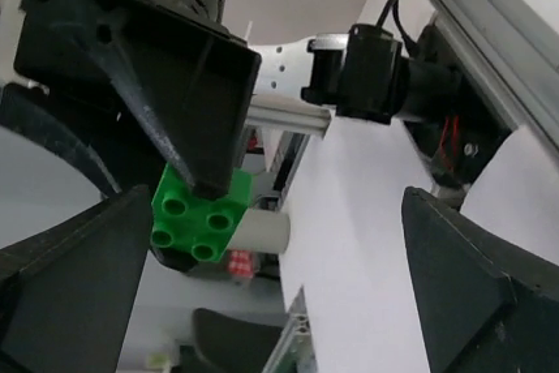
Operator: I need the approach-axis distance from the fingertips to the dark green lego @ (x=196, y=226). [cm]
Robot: 0.7 centimeters
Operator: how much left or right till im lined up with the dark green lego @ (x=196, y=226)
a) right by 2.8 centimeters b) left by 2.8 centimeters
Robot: b
